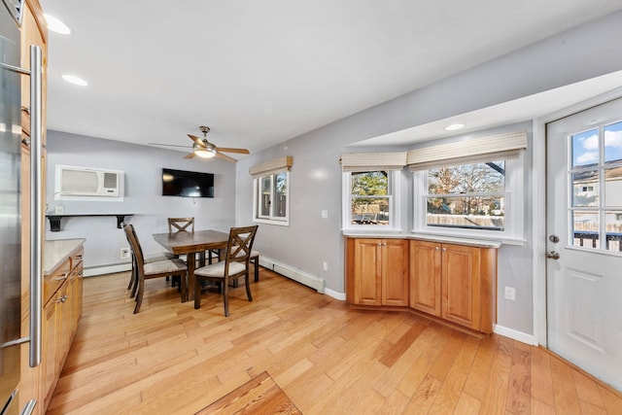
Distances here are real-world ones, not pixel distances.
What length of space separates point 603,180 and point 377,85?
1791 mm

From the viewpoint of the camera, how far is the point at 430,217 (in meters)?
2.57

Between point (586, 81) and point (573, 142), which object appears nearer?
point (586, 81)

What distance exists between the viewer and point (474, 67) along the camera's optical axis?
1.74 m

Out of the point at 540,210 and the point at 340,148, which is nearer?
the point at 540,210

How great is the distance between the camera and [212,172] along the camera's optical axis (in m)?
4.77

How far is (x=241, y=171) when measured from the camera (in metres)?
4.95

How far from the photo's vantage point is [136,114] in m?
2.68

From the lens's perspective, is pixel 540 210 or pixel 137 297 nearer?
pixel 540 210

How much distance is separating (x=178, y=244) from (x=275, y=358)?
1679 mm

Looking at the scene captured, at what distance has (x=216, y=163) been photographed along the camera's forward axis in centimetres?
481

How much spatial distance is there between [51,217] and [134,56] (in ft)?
10.4

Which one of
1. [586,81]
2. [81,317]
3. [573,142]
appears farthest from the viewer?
[81,317]

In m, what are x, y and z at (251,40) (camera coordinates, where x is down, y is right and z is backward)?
(-1.14, -0.41, -1.49)

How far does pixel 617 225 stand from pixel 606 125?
69 centimetres

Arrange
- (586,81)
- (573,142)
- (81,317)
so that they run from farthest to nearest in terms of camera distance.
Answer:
(81,317), (573,142), (586,81)

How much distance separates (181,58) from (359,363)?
270 cm

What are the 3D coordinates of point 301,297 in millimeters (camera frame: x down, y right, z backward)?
(1166, -119, -2826)

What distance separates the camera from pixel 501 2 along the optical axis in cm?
119

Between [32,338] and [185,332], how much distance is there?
177 cm

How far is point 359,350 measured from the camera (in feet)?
5.99

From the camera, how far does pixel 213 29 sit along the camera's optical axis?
1.40 m

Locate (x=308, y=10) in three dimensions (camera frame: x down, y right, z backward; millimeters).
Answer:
(-1135, -14, -1260)
